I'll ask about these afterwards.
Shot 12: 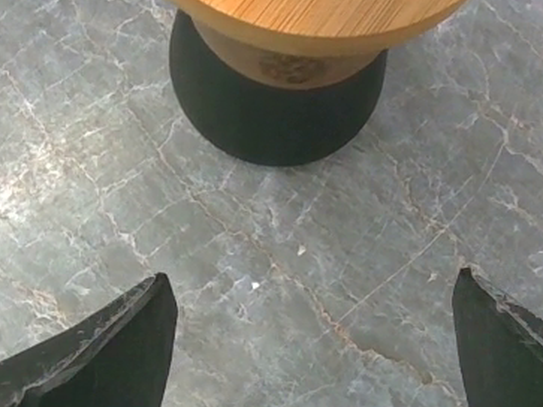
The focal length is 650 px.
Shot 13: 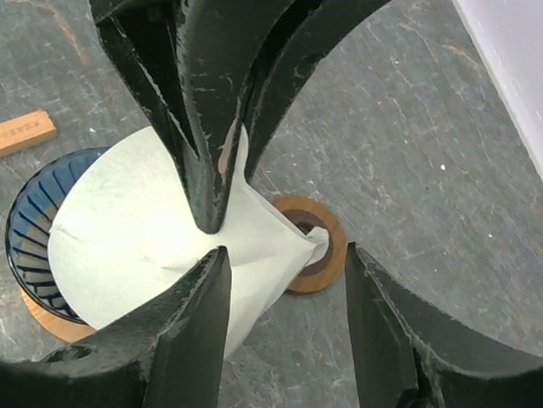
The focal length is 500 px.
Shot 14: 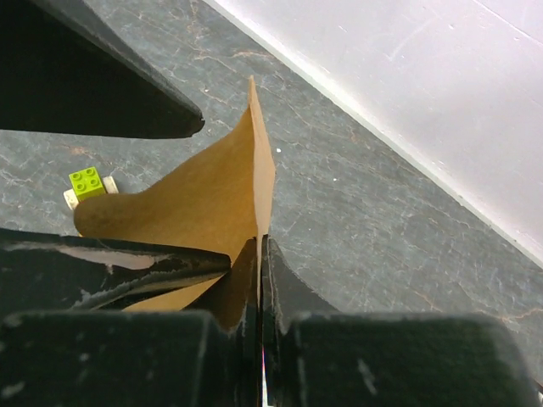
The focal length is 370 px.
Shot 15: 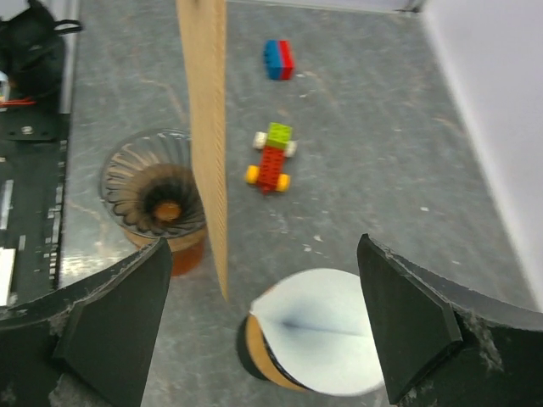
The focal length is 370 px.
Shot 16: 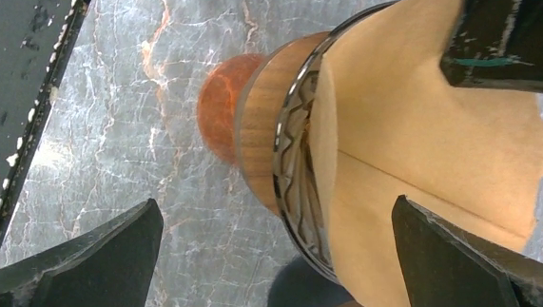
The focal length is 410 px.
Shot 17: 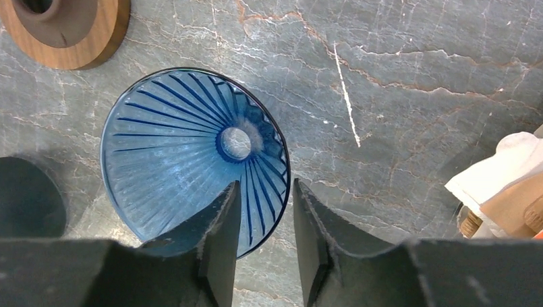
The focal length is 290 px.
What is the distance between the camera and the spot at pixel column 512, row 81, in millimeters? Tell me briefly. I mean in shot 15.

Looks like 649 millimeters.

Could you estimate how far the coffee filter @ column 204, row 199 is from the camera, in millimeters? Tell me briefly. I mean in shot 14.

Around 134 millimeters.

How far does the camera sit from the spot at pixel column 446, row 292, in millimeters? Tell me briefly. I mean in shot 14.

Somewhere near 524 millimeters.

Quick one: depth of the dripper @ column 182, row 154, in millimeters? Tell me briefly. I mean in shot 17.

About 179 millimeters.

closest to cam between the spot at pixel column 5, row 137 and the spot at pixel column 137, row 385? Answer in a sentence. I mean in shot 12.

That would be the spot at pixel column 137, row 385.

